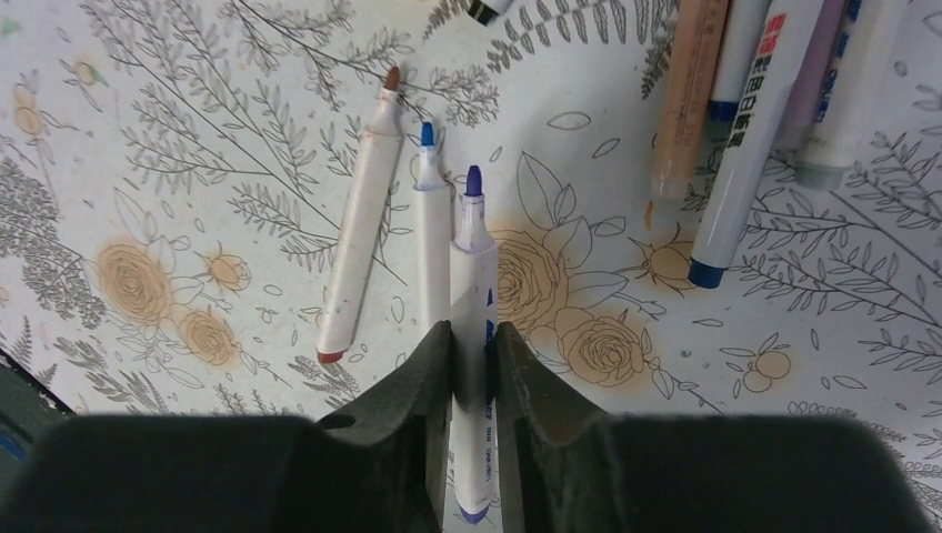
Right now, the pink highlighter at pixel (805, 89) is 108 millimetres from the gripper tips.
